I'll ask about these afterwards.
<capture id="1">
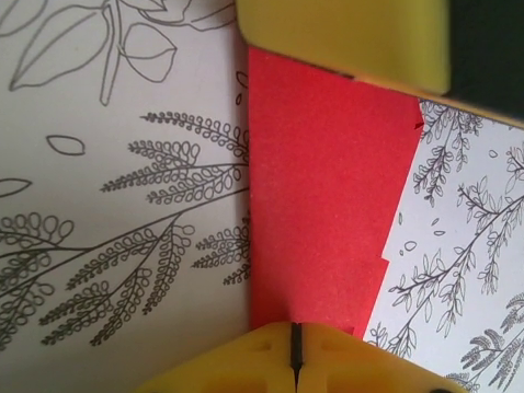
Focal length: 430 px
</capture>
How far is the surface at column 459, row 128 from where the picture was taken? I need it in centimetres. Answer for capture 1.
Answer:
12.7 cm.
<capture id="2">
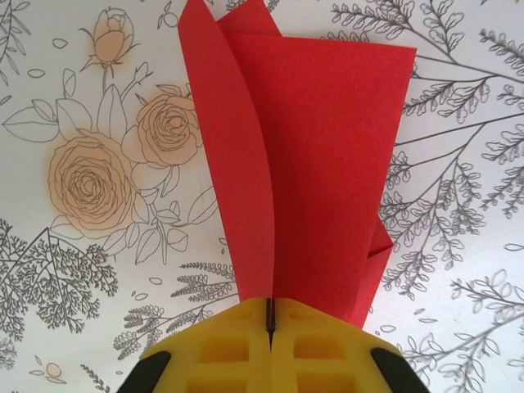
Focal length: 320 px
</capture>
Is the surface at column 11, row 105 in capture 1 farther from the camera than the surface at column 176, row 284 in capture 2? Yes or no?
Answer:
No.
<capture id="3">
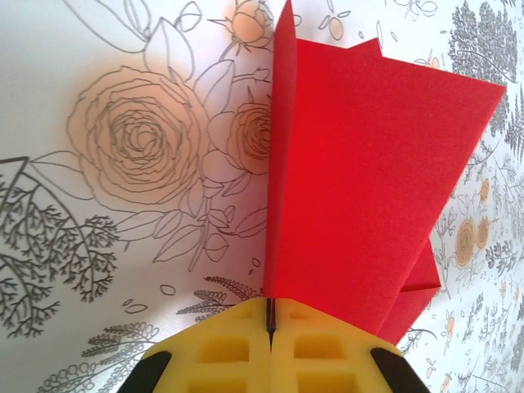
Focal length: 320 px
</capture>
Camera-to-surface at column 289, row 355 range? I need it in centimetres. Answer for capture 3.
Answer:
6.2 cm.
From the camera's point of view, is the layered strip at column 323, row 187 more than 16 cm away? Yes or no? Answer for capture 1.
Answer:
No.
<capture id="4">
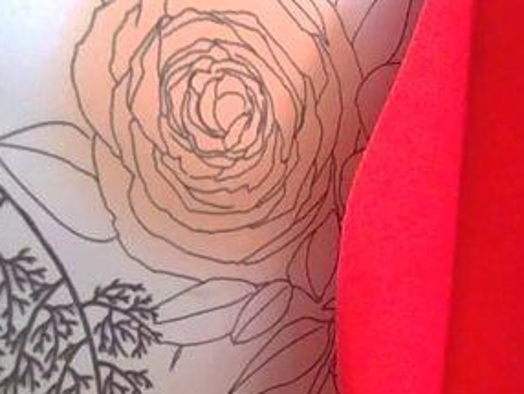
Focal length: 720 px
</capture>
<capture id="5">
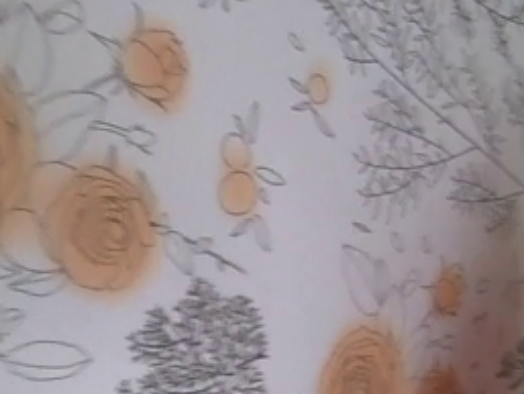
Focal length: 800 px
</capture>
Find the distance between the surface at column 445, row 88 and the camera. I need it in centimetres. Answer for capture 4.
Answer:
10.1 cm.
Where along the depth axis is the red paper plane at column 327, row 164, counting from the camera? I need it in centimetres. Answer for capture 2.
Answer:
10.5 cm.
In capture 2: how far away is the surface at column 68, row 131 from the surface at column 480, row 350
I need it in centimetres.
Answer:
17.4 cm.
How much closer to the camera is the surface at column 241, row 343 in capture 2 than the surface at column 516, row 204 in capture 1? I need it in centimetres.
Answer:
8.2 cm.
